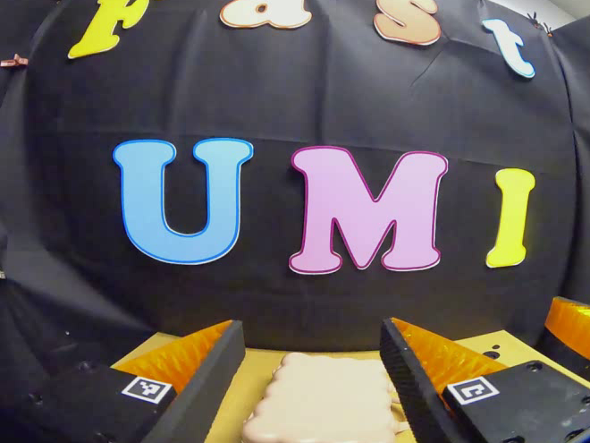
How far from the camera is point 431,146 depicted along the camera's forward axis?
569mm

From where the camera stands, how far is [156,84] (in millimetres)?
521

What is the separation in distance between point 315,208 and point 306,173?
79 mm

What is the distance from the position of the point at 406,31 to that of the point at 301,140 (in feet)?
1.496

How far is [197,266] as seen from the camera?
0.605 meters

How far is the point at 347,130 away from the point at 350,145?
3.7cm

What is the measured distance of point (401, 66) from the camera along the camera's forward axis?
556 mm

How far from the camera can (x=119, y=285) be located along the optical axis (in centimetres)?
63.6

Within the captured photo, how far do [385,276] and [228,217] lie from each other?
359 mm

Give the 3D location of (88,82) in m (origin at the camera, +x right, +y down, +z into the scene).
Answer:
(-0.530, -0.364, 0.500)

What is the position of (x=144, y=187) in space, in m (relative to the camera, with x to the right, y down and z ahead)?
(-0.322, -0.073, 0.553)

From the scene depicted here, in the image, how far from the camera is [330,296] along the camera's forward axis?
2.011 feet

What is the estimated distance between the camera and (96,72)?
19.65 inches

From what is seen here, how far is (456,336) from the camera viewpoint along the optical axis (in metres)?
0.643

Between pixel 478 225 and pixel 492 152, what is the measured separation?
0.696 ft

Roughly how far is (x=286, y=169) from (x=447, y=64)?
527 millimetres

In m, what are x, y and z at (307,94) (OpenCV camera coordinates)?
(0.023, -0.298, 0.549)

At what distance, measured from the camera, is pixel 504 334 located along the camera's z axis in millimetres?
642
